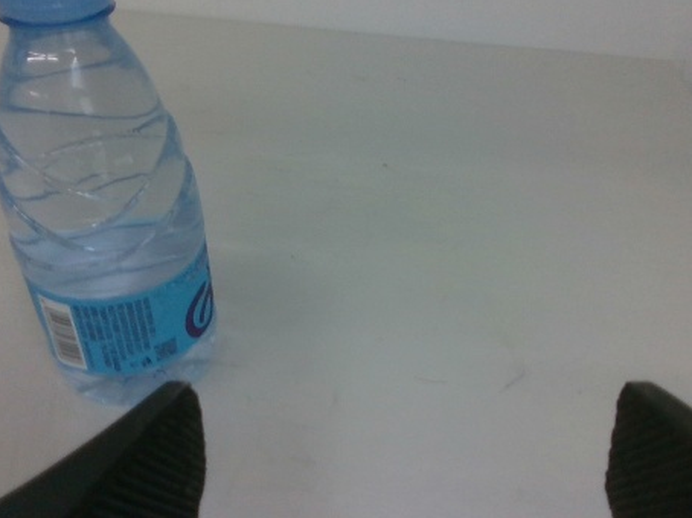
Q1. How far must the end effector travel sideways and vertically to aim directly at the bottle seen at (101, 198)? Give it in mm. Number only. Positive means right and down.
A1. [-94, -8]

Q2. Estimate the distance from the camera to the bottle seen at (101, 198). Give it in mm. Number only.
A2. 220

